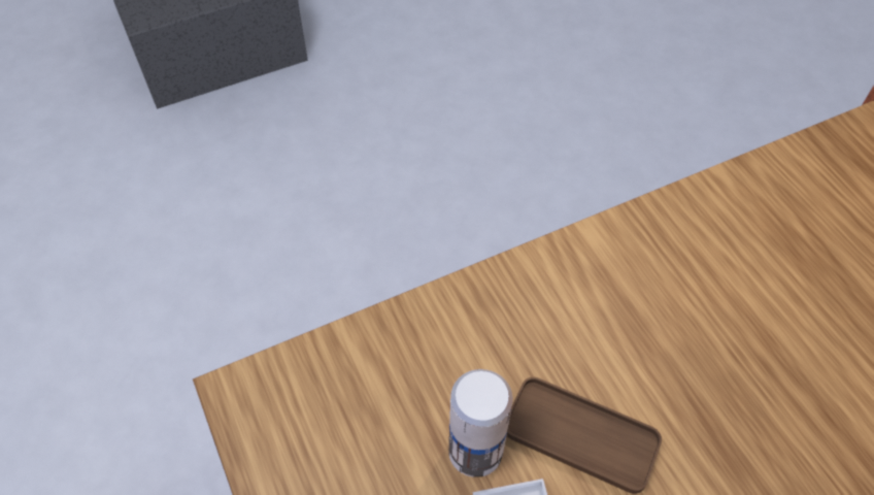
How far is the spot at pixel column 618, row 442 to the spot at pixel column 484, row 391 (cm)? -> Approx. 19.2 cm.
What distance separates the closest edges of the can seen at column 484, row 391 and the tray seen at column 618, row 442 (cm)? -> Approx. 0.9 cm.
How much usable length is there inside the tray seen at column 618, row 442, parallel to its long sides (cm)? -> Approx. 14.2 cm.
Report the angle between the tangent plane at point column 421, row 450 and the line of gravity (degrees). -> Approx. 90°.
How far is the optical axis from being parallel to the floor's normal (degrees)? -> Approx. 35°.
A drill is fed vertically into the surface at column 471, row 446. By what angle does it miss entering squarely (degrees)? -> Approx. 90°.
